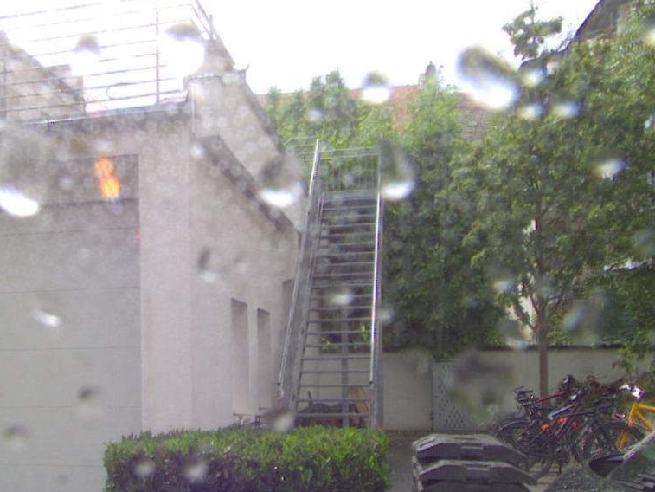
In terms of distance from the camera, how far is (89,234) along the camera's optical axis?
8.95 m

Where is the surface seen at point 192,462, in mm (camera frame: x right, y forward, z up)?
(-932, 5789, -1442)

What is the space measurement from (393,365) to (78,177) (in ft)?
37.2

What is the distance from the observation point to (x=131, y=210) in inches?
353

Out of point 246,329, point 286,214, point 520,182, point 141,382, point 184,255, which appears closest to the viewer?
point 184,255

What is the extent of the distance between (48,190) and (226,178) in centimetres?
201

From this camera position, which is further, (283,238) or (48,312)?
(283,238)

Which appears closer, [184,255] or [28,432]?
[184,255]

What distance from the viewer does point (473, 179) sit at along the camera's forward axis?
1417 centimetres

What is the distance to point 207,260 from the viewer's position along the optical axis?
8678mm

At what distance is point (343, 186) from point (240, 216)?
31.0 feet

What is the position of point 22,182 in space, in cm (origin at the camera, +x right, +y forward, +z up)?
(-330, 898, 70)

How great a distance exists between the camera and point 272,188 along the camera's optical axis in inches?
450

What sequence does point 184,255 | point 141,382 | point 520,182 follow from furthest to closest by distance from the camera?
point 520,182 > point 141,382 > point 184,255

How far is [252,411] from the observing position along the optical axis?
35.4 ft

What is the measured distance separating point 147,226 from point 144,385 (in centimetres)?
148

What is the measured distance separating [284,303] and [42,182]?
560 cm

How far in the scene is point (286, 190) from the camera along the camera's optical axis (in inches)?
501

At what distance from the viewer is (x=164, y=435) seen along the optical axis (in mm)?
6952

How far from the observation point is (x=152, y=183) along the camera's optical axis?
820 cm

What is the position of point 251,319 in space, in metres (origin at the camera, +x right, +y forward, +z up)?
(-0.98, 11.02, -0.90)

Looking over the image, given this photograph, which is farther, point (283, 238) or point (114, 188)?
point (283, 238)

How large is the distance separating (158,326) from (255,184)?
2901 millimetres
